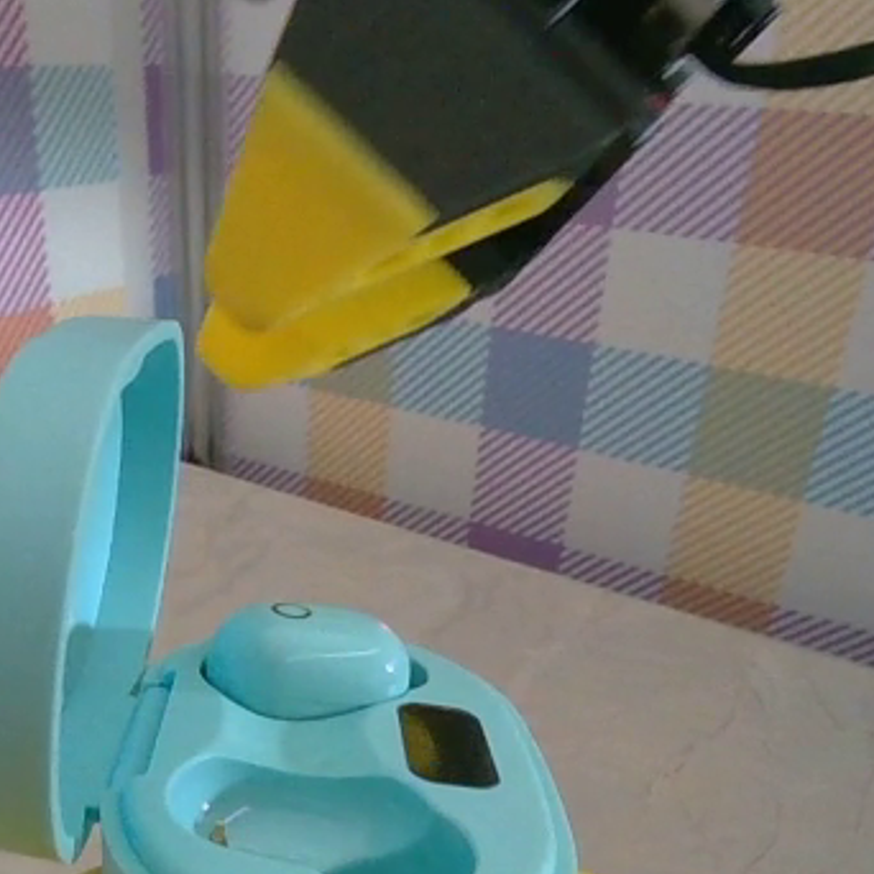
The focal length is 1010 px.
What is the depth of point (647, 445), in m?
0.789
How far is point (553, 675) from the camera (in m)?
0.658
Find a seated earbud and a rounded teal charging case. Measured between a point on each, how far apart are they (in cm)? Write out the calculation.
Seated earbud: at (292, 663), depth ≈ 9.6 cm
Rounded teal charging case: at (338, 844), depth ≈ 8.7 cm
Offset across the image ≈ 1.6 cm
Depth offset = 9.6 - 8.7 = 0.9 cm
Straight-line distance = √(offset across the image² + depth offset²) = √(1.6² + 0.9²) = 1.8 cm
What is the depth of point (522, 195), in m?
0.164
